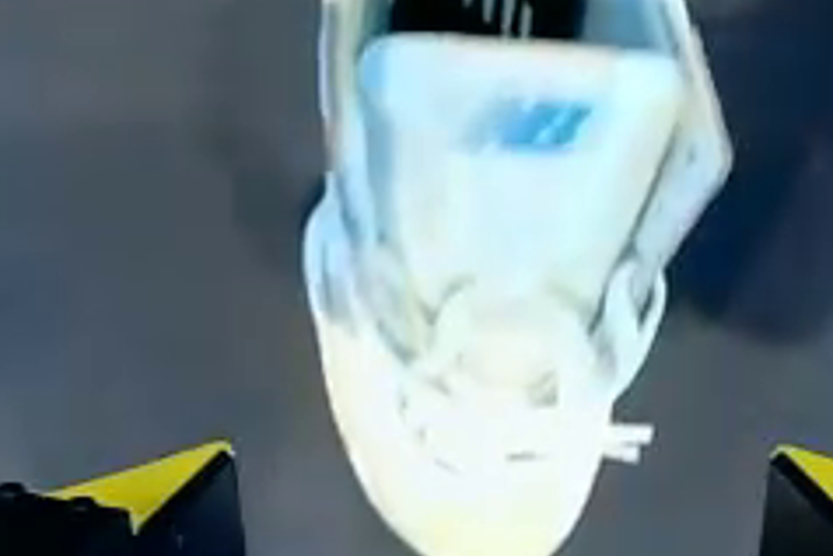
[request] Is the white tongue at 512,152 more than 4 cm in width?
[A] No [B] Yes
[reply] B
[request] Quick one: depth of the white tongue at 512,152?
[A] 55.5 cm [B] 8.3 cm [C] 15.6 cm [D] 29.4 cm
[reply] C
